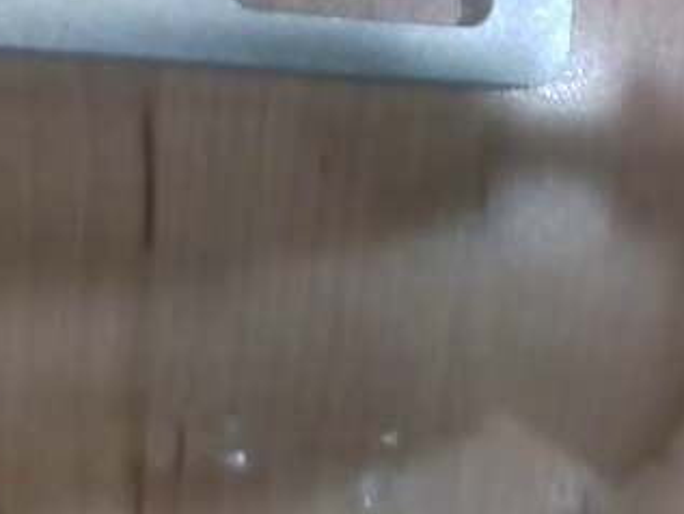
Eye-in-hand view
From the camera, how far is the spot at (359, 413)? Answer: 16.6 cm
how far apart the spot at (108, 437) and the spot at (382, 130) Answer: 5.0 cm
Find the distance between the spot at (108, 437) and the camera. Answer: 16.3 cm
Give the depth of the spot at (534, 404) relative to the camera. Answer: 16.9 cm
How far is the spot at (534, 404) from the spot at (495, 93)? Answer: 4.0 cm
